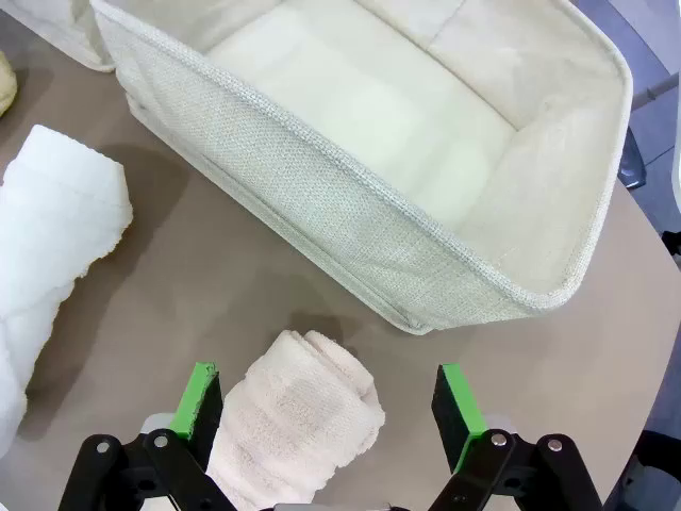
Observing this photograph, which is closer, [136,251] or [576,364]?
[136,251]

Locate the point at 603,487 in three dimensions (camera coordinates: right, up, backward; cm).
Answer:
(27.3, -23.3, -28.6)

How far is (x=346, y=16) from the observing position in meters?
0.28

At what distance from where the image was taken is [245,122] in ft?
0.47

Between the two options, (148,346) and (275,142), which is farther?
(148,346)

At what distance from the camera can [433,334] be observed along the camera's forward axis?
0.26m

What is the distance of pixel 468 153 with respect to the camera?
28.4 centimetres

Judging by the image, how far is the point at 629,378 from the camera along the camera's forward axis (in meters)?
0.30

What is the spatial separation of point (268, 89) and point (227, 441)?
0.23m

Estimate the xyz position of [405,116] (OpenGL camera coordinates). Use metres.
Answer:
(0.048, 0.112, -0.276)

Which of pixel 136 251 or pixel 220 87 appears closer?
pixel 220 87

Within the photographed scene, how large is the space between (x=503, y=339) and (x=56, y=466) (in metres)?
0.35

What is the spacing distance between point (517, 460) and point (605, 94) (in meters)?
0.23

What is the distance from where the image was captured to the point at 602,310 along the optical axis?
30.1cm

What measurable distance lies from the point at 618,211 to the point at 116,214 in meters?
0.43

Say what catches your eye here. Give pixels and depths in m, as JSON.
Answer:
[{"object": "pale pink towel", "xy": [298, 422], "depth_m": 0.178}]

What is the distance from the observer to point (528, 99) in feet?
0.88

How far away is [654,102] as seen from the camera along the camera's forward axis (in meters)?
1.44
